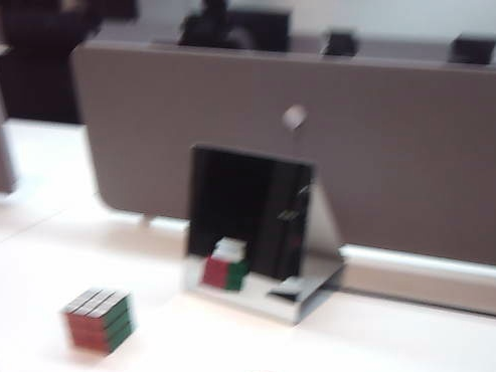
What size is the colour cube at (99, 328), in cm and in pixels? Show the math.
True size ~ 8.2 cm
Endpoints: (94, 288), (102, 351)
Size in pixels = sqrt((102 - 94)**2 + (351 - 288)**2) = 64 px
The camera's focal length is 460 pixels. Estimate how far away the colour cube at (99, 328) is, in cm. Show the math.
Depth = focal length * true size / size in pixels = 460 * 8.2 / 64 = 58.9 cm
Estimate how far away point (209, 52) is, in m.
0.751
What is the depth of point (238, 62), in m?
0.739
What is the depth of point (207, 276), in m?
0.687
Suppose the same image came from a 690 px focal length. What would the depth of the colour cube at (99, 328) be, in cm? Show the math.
Depth = focal length * true size / size in pixels = 690 * 8.2 / 64 = 88.4 cm
